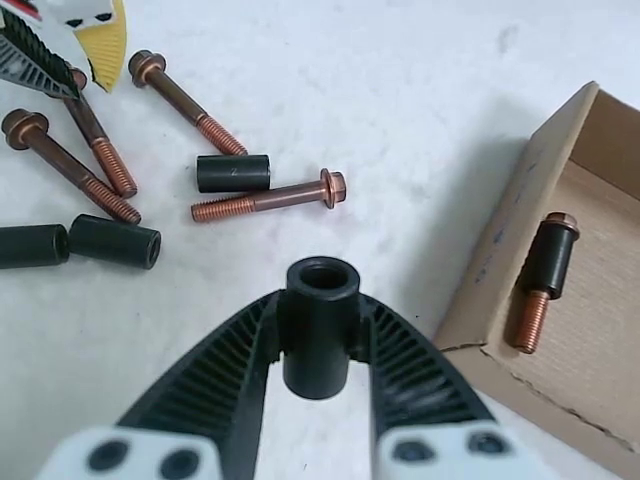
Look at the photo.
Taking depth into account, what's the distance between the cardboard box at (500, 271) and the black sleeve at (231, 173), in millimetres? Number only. 124
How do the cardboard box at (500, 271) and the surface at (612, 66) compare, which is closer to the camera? cardboard box at (500, 271)
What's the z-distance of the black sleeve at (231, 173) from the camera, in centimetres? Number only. 20.4
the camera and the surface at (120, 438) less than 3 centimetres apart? no
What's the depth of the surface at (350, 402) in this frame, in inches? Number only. 7.7
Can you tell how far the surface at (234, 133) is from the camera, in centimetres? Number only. 22.7
